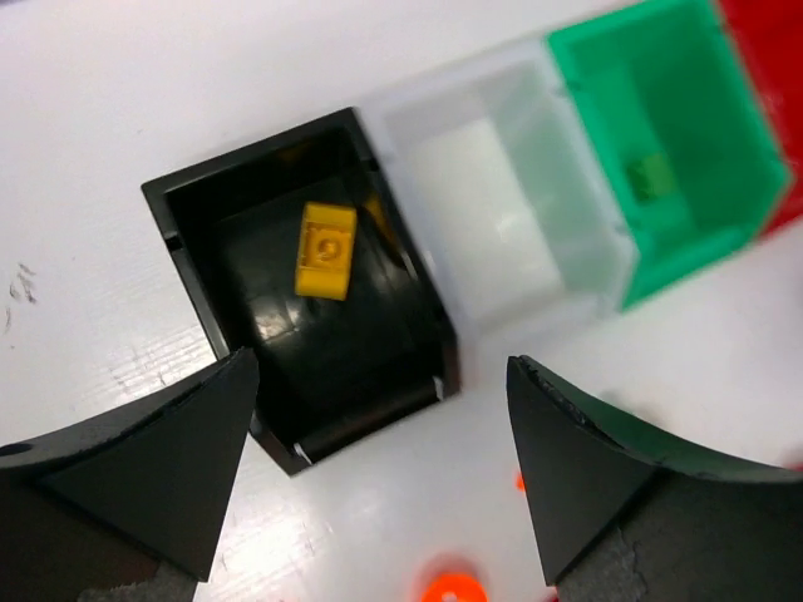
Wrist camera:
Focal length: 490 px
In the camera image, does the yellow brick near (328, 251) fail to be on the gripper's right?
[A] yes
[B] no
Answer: [A] yes
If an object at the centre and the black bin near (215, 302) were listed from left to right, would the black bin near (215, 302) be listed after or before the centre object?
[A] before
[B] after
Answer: [A] before
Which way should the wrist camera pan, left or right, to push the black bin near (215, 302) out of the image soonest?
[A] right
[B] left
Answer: [A] right
